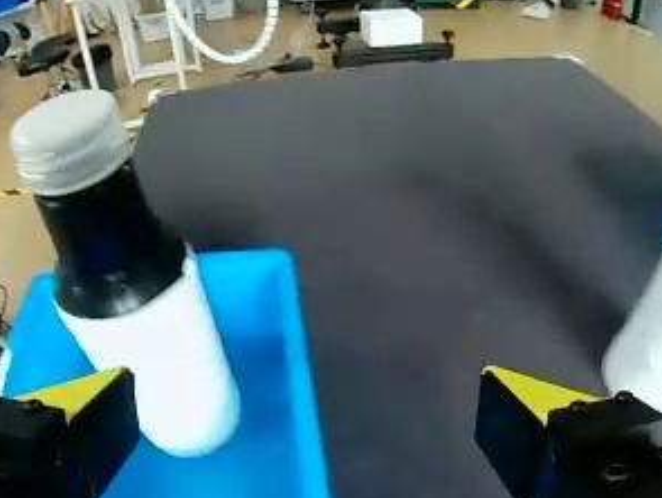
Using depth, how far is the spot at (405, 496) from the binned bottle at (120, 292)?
The direct distance between the spot at (405, 496) and the binned bottle at (120, 292) works out to 0.182 m.

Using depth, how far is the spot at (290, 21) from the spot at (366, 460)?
The direct distance between the spot at (290, 21) and the spot at (366, 460) works out to 3.412 m.

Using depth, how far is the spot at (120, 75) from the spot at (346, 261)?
The direct distance between the spot at (120, 75) and the spot at (346, 261) works out to 2.786 m.

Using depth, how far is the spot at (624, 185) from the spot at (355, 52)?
The direct distance between the spot at (624, 185) and the spot at (355, 52) works out to 2.081 m.

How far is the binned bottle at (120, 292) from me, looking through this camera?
The binned bottle at (120, 292) has a depth from the camera of 0.163 m.

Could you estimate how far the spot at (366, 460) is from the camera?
The spot at (366, 460) sits 0.251 m from the camera.

